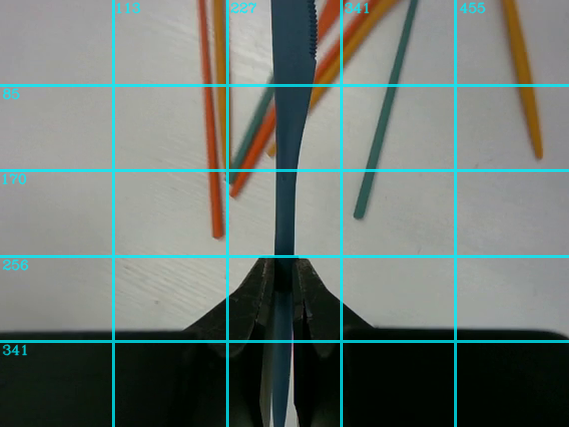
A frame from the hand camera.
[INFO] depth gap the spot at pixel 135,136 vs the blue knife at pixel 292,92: 162 millimetres
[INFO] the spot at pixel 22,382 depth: 31 millimetres
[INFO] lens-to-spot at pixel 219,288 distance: 288 millimetres
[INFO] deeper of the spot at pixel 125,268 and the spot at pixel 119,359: the spot at pixel 125,268
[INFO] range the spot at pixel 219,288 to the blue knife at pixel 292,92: 192 millimetres
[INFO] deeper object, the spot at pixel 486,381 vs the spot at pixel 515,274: the spot at pixel 515,274
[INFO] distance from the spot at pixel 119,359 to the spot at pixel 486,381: 30 millimetres
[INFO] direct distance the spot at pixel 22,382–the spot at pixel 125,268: 287 millimetres
